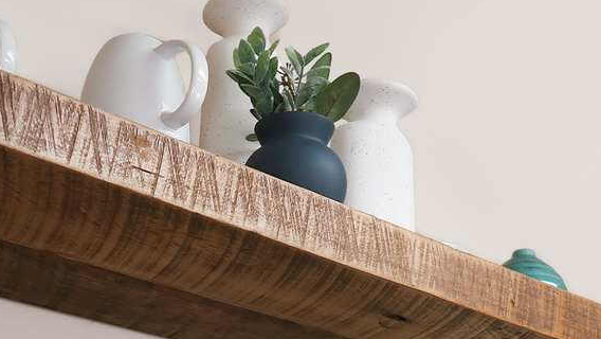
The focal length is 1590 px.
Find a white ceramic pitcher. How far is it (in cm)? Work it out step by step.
Location: (148, 82)
Edge pixels: (90, 67), (204, 99)
Apparent size = √((204 − 90)² + (99 − 67)²) = 118 px
True size ≈ 10.1 cm
Depth = focal length × true size / apparent size = 1590 × 10.1 / 118 = 136.1 cm
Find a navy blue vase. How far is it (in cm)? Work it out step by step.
Location: (299, 153)
Edge pixels: (258, 121), (345, 186)
Apparent size = √((345 − 258)² + (186 − 121)²) = 109 px
True size ≈ 9.6 cm
Depth = focal length × true size / apparent size = 1590 × 9.6 / 109 = 140.0 cm
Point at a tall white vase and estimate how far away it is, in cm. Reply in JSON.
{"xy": [219, 61], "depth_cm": 156.4}
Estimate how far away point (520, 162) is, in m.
2.106
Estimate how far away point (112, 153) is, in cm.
122.9
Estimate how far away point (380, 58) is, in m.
1.954
